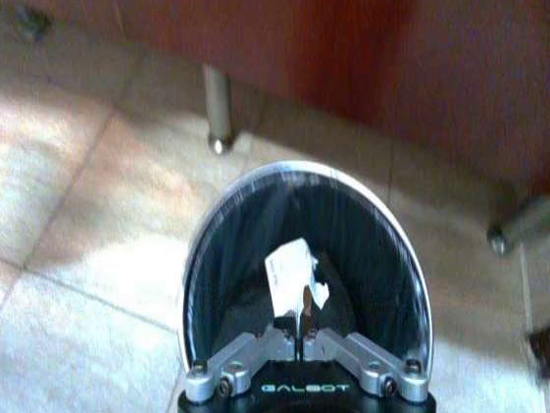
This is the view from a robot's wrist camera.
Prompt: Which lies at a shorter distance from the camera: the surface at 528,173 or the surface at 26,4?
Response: surface at 528,173

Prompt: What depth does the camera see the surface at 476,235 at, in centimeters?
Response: 67

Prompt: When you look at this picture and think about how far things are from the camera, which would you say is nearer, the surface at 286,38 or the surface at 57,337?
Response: surface at 286,38

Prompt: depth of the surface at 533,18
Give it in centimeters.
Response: 34

